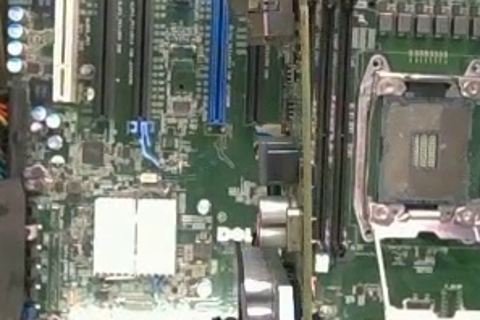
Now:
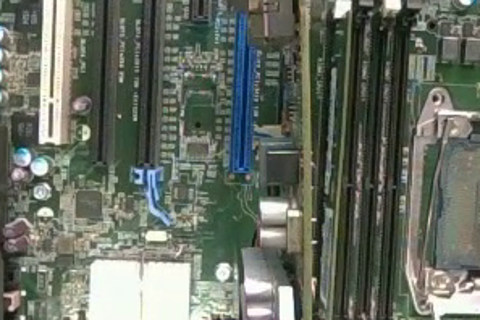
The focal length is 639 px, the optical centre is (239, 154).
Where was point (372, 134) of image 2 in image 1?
[323, 93]
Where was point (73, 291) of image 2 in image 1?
[80, 225]
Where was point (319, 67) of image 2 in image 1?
hidden
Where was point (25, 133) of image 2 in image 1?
[40, 94]
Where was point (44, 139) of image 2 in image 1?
[57, 98]
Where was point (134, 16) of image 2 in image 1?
out of view
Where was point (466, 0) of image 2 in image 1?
out of view
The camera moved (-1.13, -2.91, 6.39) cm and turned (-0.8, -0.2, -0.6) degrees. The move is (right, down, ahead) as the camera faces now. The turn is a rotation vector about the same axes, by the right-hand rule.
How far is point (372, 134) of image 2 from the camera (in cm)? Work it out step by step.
Match in image 1: (323, 93)
Lens distortion: small
With the camera's turn undone = (323, 93) rotated by (0.8, 0.2, 0.6) degrees = (326, 85)
Shift in y = 85 - 134 = -49 px
Pixels from centre = 85 - 154 = -69 px
Depth = (focal length * move down - pixels from centre * move ahead) / shift = (639 * (-2.91) - (-69) * 6.39) / (-49) = (-1859.49 - (-440.91)) / (-49) = -1418.58 / (-49) = 29.0 cm
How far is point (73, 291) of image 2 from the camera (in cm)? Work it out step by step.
Match in image 1: (80, 225)
Lens distortion: small
With the camera's turn undone = (80, 225) rotated by (0.8, 0.2, 0.6) degrees = (82, 214)
Shift in y = 214 - 291 = -77 px
Pixels from centre = 214 - 154 = 60 px
Depth = (focal length * move down - pixels from centre * move ahead) / shift = (639 * (-2.91) - 60 * 6.39) / (-77) = (-1859.49 - 383.4) / (-77) = -2242.89 / (-77) = 29.1 cm
